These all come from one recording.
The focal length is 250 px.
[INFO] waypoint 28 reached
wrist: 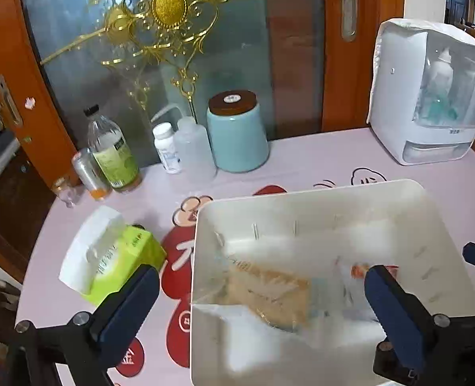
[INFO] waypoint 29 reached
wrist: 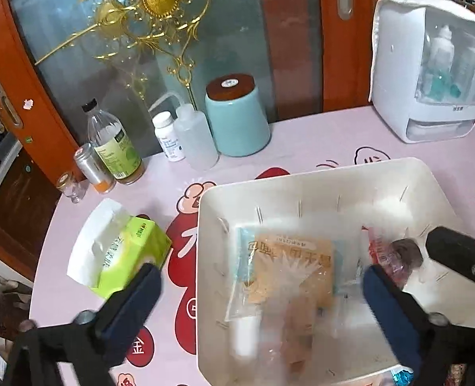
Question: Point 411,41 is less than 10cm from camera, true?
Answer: nope

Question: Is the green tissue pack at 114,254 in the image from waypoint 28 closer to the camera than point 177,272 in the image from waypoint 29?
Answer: yep

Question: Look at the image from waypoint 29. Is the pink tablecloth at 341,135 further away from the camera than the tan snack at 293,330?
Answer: yep

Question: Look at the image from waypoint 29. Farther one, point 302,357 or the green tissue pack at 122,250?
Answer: the green tissue pack at 122,250

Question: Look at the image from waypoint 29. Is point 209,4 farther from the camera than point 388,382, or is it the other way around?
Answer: point 209,4

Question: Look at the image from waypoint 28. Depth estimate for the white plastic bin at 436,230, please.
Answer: 24.3cm

